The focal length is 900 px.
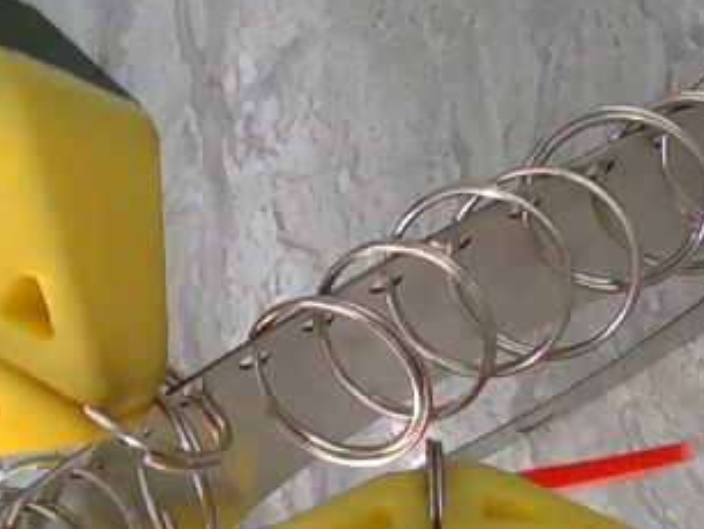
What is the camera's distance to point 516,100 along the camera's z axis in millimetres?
236

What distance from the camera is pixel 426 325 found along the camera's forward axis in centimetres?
13.2

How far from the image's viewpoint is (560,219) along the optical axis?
0.135m

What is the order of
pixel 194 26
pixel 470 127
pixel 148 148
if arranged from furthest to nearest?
1. pixel 194 26
2. pixel 470 127
3. pixel 148 148

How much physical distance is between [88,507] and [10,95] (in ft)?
0.221

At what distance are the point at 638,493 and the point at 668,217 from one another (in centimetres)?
8.5

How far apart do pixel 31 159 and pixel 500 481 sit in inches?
2.16

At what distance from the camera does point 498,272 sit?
133 millimetres

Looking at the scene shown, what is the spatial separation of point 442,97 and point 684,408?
0.345 ft

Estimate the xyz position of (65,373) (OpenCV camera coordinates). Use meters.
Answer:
(-0.028, 0.011, 0.093)

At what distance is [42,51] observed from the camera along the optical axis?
99 millimetres

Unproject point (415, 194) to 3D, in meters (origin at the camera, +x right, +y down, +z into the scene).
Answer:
(0.018, -0.019, 0.246)

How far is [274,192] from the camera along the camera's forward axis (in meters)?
0.271

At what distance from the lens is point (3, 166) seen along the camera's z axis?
0.291ft

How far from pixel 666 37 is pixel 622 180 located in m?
0.098

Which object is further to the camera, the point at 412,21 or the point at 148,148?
the point at 412,21

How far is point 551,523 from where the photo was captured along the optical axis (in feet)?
0.259

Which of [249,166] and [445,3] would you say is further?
[249,166]

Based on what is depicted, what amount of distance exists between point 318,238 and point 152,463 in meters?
0.139

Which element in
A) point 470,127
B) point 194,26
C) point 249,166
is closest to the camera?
point 470,127

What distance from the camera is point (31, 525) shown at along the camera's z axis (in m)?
0.134

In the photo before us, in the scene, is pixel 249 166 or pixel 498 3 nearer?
pixel 498 3

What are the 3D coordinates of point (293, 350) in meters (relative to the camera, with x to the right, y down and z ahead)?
(-0.008, 0.012, 0.132)
